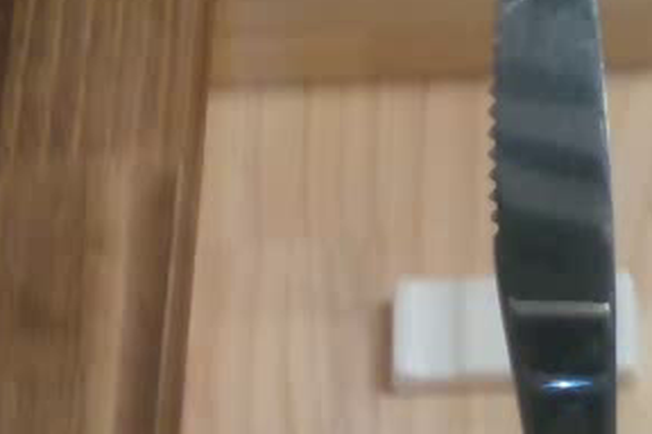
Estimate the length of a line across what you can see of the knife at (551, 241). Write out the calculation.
True size ≈ 1.4 cm
Opposite edges: (494, 244), (612, 239)
Apparent size = sqrt((612 - 494)^2 + (244 - 239)^2) = 118 px
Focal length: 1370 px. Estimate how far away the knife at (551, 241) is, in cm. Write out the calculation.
Distance from the camera = focal length * true size / apparent size = 1370 * 1.4 / 118 = 16.3 cm
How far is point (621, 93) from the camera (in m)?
0.45
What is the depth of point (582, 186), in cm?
16.5
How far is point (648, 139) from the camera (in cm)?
43.9
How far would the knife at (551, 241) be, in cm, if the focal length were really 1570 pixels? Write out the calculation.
Distance from the camera = focal length * true size / apparent size = 1570 * 1.4 / 118 = 18.6 cm
